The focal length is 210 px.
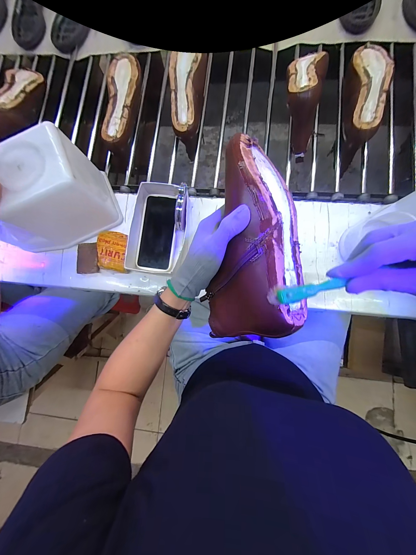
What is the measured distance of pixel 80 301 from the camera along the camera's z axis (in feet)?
2.063

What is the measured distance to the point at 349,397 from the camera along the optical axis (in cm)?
108.8

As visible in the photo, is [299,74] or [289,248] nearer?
[289,248]

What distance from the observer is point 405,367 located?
855mm

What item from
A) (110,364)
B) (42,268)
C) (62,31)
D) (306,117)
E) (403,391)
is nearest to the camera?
(110,364)

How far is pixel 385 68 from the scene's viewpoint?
17.75 inches

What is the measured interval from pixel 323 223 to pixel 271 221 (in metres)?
0.294

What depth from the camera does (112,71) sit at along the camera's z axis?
1.654 ft

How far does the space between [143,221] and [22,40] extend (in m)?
0.716

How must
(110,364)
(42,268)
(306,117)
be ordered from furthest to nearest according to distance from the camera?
(42,268)
(306,117)
(110,364)

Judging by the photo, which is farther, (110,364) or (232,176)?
(110,364)

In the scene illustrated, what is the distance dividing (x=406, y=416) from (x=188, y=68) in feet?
5.567

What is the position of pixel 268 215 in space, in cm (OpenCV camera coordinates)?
(6.5, -6.6, 22.4)

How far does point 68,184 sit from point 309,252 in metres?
0.464

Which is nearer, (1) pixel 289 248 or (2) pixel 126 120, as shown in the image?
(1) pixel 289 248

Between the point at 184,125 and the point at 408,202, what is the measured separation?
0.492 metres

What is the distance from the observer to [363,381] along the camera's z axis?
43.26 inches

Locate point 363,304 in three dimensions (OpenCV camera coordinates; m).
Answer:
(0.314, 0.055, 0.419)

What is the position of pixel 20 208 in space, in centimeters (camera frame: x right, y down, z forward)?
(-33.1, -12.2, 36.7)

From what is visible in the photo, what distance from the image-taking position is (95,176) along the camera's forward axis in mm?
436

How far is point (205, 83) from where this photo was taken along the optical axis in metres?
0.556

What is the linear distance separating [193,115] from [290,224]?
0.431 metres

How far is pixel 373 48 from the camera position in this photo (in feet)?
1.555
